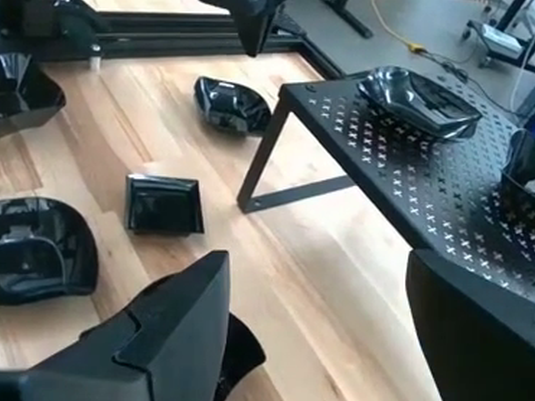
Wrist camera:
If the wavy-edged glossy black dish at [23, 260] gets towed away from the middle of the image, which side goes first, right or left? Left
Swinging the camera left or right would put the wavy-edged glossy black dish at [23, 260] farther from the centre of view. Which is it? Right
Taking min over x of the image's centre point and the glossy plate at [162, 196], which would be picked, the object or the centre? The object
